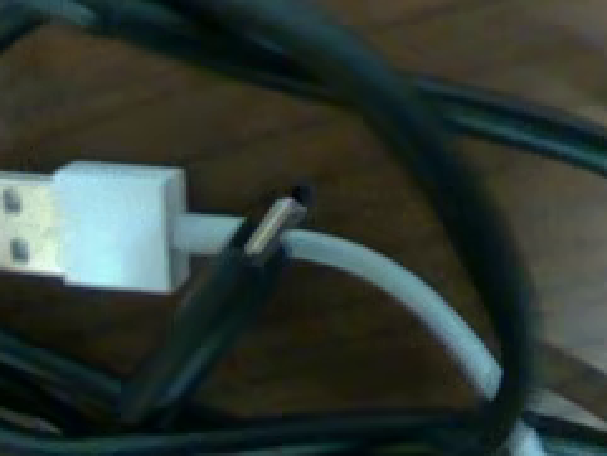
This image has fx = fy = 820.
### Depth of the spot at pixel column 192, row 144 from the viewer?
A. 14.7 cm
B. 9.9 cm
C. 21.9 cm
B.

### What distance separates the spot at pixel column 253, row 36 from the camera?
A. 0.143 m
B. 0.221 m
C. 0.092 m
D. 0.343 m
C.

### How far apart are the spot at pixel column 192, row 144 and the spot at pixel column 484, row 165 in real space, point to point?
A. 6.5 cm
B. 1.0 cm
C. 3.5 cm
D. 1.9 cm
C.

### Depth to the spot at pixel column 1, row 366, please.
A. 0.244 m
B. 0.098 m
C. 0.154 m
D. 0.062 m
B.

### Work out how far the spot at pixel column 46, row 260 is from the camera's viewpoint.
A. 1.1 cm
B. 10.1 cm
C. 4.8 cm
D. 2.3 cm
B.

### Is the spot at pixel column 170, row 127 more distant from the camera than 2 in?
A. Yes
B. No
A.

